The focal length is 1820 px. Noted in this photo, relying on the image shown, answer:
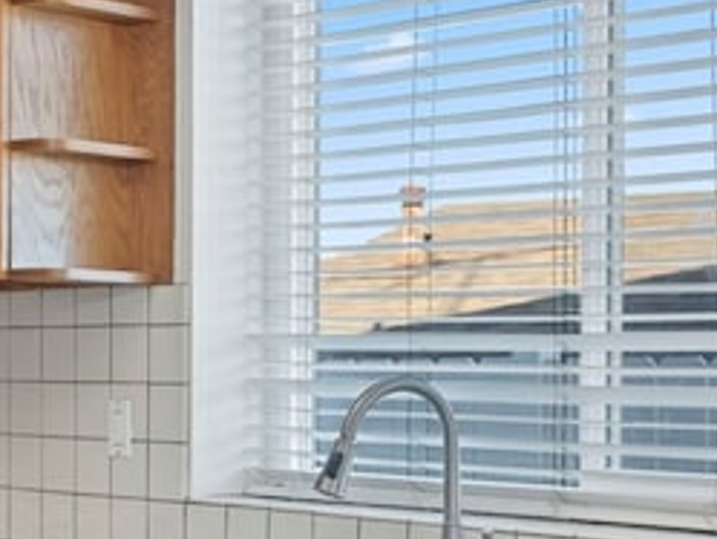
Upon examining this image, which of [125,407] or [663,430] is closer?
[663,430]

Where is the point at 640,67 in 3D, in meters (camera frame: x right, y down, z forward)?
(0.41, -0.30, 2.70)

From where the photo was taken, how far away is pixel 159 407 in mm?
3264

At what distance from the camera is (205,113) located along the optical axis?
3239 millimetres

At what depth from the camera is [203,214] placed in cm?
323

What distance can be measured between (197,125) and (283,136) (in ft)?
0.51

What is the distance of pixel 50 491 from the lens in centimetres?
345

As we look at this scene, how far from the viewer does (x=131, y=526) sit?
10.8ft

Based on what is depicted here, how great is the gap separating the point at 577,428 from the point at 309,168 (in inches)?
29.4

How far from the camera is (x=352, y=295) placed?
10.3 ft

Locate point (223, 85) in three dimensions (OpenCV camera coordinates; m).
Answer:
(-0.24, -0.33, 3.26)

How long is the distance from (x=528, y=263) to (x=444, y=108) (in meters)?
0.32

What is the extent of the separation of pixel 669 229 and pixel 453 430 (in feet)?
1.43

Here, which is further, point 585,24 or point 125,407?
point 125,407

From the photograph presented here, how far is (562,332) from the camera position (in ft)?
9.34

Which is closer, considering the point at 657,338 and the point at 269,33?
the point at 657,338

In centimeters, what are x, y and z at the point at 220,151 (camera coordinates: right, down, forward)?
(-25, -21, 326)

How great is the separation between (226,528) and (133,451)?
282 mm

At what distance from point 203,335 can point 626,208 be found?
86 centimetres

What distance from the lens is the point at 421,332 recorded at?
3044 millimetres

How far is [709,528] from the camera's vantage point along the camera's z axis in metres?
2.57
